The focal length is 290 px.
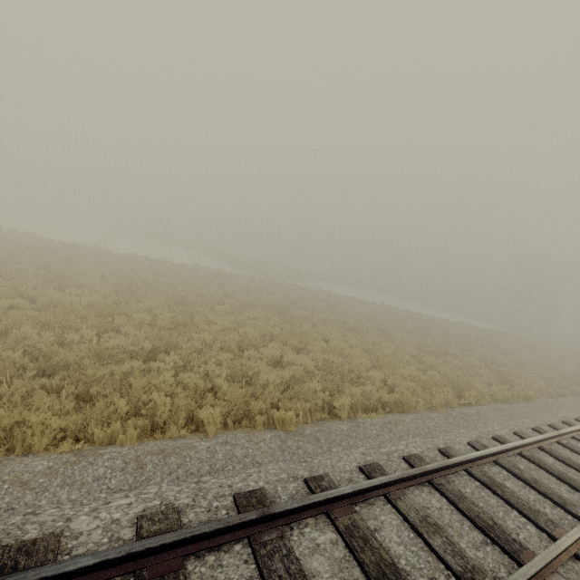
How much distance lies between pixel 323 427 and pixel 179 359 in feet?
14.5

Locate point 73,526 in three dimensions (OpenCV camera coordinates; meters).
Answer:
(-2.17, 2.37, 2.92)

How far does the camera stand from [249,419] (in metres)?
6.56

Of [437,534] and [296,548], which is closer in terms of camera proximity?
[296,548]

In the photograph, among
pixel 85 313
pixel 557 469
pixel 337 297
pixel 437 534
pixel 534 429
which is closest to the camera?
pixel 437 534

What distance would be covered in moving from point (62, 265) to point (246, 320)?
9.81 meters

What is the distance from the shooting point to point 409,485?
14.9 feet

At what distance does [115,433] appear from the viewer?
15.3 ft

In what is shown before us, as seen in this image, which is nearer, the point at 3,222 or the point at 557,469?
the point at 557,469

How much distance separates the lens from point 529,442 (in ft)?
21.9

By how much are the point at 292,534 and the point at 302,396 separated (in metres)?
3.91

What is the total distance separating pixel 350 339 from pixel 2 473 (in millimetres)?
12113

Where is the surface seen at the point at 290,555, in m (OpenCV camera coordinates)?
(0.00, 2.82, 3.08)

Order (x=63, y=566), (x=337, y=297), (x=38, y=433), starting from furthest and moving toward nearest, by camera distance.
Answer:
(x=337, y=297), (x=38, y=433), (x=63, y=566)

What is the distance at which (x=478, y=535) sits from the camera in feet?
13.2

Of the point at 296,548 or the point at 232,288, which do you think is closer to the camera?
the point at 296,548

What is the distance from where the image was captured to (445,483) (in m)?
4.82

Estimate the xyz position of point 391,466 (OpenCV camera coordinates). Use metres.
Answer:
(1.77, 3.05, 5.02)

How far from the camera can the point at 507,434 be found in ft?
24.1

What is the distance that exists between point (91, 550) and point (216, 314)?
9.69 metres
